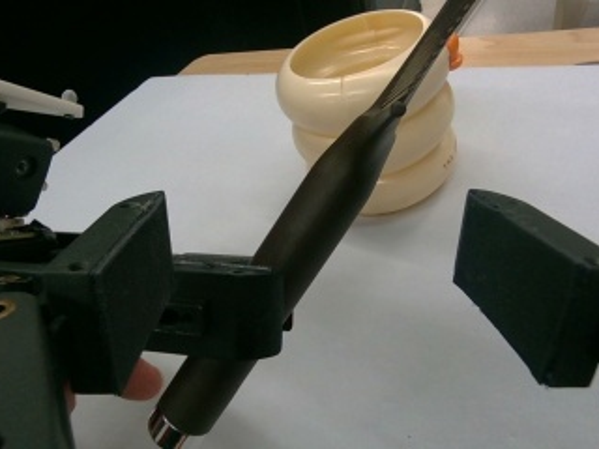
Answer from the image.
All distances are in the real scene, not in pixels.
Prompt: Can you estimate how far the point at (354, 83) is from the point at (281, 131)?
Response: Estimated: 18.3 centimetres.

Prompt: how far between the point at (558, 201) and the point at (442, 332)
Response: Looks like 11.0 centimetres.

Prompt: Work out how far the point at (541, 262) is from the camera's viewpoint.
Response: 8.1 centimetres, roughly.

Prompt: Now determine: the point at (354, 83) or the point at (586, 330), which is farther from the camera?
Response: The point at (354, 83) is further.

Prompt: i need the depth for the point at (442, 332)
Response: 20.8 centimetres or so.

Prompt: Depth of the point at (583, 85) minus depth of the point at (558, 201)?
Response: About 6.5 centimetres further away.

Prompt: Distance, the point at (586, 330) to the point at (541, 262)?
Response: It's about 1.4 centimetres.

